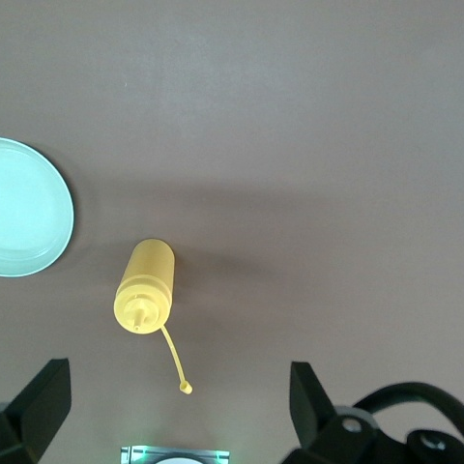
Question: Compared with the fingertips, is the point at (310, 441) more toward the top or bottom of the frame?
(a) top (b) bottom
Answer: (b) bottom

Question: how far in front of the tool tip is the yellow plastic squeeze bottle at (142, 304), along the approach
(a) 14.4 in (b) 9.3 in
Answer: (b) 9.3 in

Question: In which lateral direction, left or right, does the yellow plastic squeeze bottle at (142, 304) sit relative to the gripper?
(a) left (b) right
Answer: (a) left

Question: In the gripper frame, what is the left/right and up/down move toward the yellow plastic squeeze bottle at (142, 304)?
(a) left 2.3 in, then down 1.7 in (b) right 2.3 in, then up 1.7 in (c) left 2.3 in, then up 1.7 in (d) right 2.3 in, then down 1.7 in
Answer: (a) left 2.3 in, then down 1.7 in

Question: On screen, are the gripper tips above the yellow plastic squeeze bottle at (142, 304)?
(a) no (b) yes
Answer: (a) no

